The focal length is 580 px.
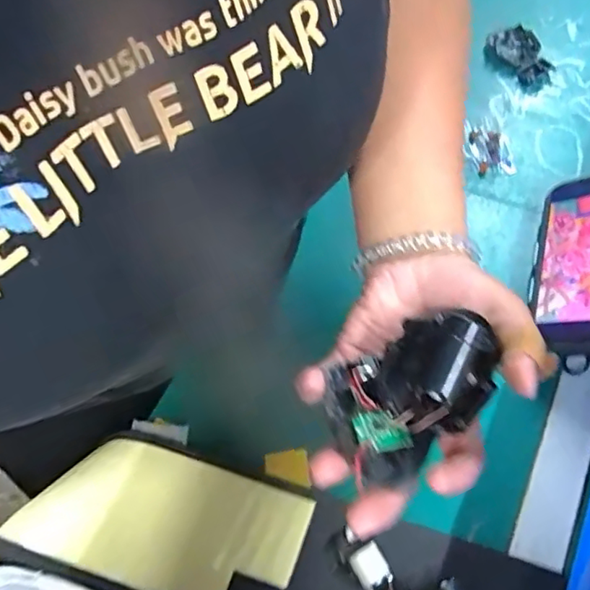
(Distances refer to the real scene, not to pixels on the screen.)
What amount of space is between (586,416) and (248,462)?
10.80 inches

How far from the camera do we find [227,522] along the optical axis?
44.3 cm

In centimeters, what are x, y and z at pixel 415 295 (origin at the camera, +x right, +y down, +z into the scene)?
(6.5, 0.0, 29.9)

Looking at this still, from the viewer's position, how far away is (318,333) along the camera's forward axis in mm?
496

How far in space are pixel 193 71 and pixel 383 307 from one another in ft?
0.509

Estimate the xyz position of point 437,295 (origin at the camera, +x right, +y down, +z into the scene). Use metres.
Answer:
(0.076, 0.000, 0.292)

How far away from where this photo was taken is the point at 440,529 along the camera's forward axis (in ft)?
1.376

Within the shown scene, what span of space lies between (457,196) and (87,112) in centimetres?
20.0

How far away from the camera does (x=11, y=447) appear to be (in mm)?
597

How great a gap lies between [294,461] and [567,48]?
0.552m

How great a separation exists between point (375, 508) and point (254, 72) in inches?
7.09

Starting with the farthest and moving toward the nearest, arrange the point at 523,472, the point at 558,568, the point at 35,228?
the point at 523,472
the point at 558,568
the point at 35,228

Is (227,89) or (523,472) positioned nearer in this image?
(227,89)

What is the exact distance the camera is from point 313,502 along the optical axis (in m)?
0.442

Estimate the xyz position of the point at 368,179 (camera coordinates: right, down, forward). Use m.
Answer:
(0.044, -0.066, 0.324)

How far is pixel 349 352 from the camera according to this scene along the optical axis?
0.979 ft

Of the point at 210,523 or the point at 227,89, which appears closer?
the point at 227,89

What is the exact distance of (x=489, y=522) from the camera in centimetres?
41.8

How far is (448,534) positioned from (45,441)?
1.267 feet

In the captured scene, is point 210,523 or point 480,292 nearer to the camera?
point 480,292

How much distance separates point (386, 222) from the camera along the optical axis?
0.317 meters

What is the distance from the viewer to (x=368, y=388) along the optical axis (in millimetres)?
271

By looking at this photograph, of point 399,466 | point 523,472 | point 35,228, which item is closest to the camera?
point 35,228
